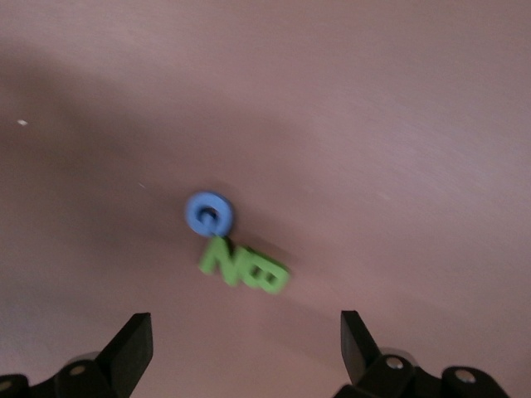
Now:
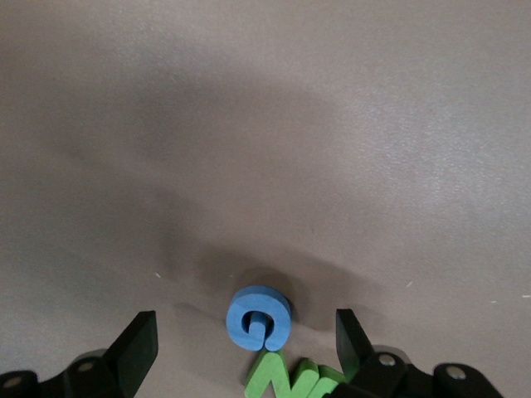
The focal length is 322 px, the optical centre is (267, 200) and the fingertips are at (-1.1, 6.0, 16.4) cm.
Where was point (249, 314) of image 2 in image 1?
[203, 210]
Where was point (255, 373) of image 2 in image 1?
[206, 253]
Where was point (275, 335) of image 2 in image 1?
[220, 225]
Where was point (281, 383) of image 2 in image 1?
[226, 260]
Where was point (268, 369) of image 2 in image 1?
[215, 248]
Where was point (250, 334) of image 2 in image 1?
[202, 222]
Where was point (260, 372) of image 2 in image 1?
[209, 251]
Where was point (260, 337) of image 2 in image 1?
[209, 225]
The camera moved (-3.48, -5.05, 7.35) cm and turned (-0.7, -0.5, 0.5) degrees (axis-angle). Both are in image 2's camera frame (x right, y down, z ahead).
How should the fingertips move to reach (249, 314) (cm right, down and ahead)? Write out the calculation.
In image 1: (203, 210)
Lens distortion: small
With the camera's turn undone = (203, 210) rotated by (0.7, 0.5, -0.5) degrees = (206, 207)
Disparity in y = 207 - 314 = -107 px
Pixels from centre = 207 - 200 = 7 px
Depth = (focal length * move down - pixels from centre * move ahead) / disparity = (322 * (-5.05) - 7 * 7.35) / (-107) = (-1626.1 - 51.45) / (-107) = -1677.55 / (-107) = 15.7 cm
Right of the camera = (x - centre x) * depth / focal length = (249 - 267) * 15.7 / 322 = -0.9 cm
Down from the camera = (y - centre y) * depth / focal length = (314 - 200) * 15.7 / 322 = 5.6 cm
Offset = (right, down, depth) - fingertips = (-0.9, 5.6, 15.7) - (-1.1, 6.0, 16.4) = (0.2, -0.4, -0.7) cm
Would closing now pinch that exact spot? yes
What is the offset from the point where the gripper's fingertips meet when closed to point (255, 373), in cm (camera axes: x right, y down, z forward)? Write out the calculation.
In image 1: (206, 253)
Lens distortion: small
With the camera's turn undone = (206, 253) rotated by (0.7, 0.5, -0.5) degrees = (209, 249)
Disparity in y = 249 - 373 = -124 px
Pixels from centre = 249 - 200 = 49 px
Depth = (focal length * move down - pixels from centre * move ahead) / disparity = (322 * (-5.05) - 49 * 7.35) / (-124) = (-1626.1 - 360.15) / (-124) = -1986.25 / (-124) = 16.0 cm
Right of the camera = (x - centre x) * depth / focal length = (255 - 267) * 16.0 / 322 = -0.6 cm
Down from the camera = (y - centre y) * depth / focal length = (373 - 200) * 16.0 / 322 = 8.6 cm
Offset = (right, down, depth) - fingertips = (-0.6, 8.6, 16.0) - (-1.1, 6.0, 16.4) = (0.5, 2.6, -0.4) cm
Would closing now pinch that exact spot? no
